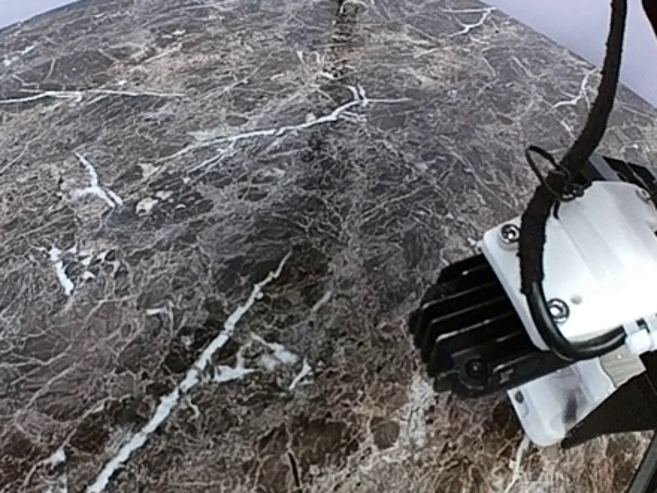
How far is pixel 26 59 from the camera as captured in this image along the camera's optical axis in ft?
1.388

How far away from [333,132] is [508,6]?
0.540 m

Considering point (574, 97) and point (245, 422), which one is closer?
point (245, 422)

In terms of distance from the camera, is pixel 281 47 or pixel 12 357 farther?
pixel 281 47

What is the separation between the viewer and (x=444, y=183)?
37.6cm

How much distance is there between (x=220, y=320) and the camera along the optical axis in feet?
0.879

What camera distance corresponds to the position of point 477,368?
122 mm

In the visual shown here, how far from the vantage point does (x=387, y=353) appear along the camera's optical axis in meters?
0.271

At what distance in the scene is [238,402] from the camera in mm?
239

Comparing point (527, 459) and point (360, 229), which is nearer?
point (527, 459)

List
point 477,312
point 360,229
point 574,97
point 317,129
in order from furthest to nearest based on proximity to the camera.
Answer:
point 574,97
point 317,129
point 360,229
point 477,312

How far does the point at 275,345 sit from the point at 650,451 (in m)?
0.237

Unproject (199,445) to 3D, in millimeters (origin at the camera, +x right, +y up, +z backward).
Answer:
(-59, -93, -221)

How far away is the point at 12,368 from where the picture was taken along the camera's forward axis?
22.6cm

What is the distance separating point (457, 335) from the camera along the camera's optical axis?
0.407 ft

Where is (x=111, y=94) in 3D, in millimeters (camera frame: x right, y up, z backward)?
(-179, 131, -392)

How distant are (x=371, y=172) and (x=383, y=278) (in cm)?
9.6

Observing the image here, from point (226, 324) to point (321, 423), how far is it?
0.074 metres

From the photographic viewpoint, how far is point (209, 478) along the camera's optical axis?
0.211 m

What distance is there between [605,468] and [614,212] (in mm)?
186

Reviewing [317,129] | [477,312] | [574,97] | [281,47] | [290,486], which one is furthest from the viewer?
[574,97]

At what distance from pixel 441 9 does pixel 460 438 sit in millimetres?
570

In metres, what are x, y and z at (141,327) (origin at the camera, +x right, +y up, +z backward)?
(-0.099, -0.043, -0.256)
